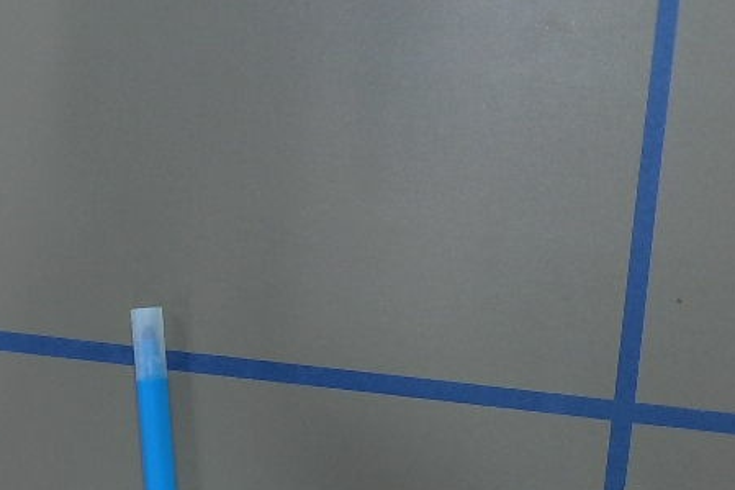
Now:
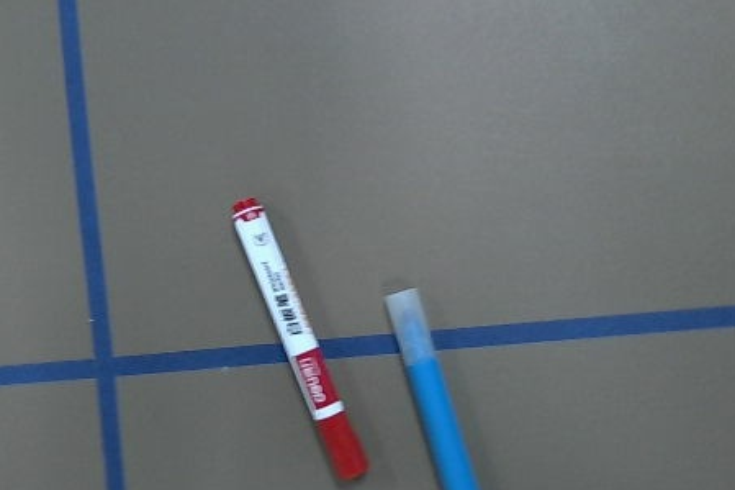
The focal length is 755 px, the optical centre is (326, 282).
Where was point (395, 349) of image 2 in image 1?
[131, 362]
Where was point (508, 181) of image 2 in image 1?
[271, 222]
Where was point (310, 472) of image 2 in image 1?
[30, 463]
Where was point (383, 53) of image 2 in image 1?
[180, 73]
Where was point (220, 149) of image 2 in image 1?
[5, 133]
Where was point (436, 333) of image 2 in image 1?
[173, 354]
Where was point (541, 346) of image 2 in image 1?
[269, 386]
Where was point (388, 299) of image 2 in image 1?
[134, 312]
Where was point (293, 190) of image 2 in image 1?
[68, 188]
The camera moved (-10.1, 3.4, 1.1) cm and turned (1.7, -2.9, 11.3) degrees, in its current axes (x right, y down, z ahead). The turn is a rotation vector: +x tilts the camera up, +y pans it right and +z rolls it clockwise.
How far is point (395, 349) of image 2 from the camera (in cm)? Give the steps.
In image 1: (131, 362)
Lens distortion: small
With the camera's turn undone = (131, 362) rotated by (-1.7, 2.9, -11.3) degrees = (192, 416)
Disparity in x = 192 − 395 = -203 px
Pixels from centre = 192 − 326 = -134 px
Depth = (focal length × move right − pixels from centre × move ahead) / disparity = (755 × (-10.1) − (-134) × 1.1) / (-203) = (-7625.5 − (-147.4)) / (-203) = -7478.1 / (-203) = 36.8 cm
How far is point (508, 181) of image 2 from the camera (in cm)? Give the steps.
In image 1: (271, 222)
Lens distortion: small
With the camera's turn undone = (271, 222) rotated by (-1.7, 2.9, -11.3) degrees = (301, 253)
Disparity in x = 301 − 508 = -207 px
Pixels from centre = 301 − 326 = -25 px
Depth = (focal length × move right − pixels from centre × move ahead) / disparity = (755 × (-10.1) − (-25) × 1.1) / (-207) = (-7625.5 − (-27.5)) / (-207) = -7598 / (-207) = 36.7 cm
